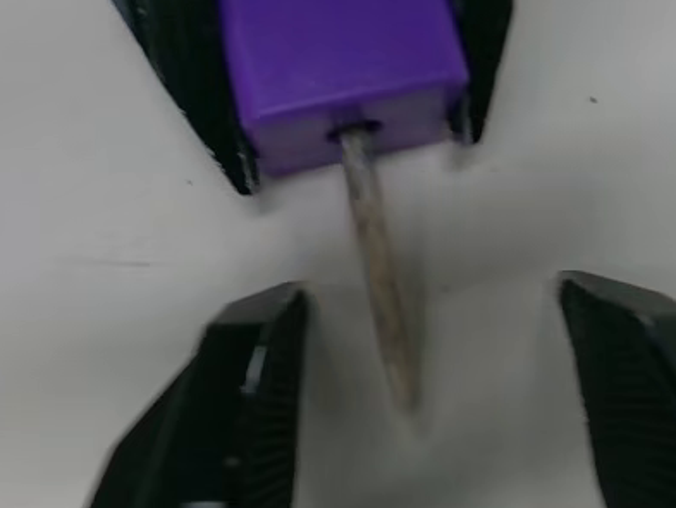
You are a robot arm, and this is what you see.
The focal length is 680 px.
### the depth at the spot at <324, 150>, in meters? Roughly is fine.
0.10 meters.

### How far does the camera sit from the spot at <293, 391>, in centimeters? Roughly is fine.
9 centimeters.

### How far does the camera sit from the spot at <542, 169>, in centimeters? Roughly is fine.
11 centimeters.

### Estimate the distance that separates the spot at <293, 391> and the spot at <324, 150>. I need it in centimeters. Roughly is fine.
3 centimeters.

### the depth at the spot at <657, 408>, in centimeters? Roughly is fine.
7 centimeters.

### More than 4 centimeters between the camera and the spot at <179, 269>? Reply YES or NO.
YES.

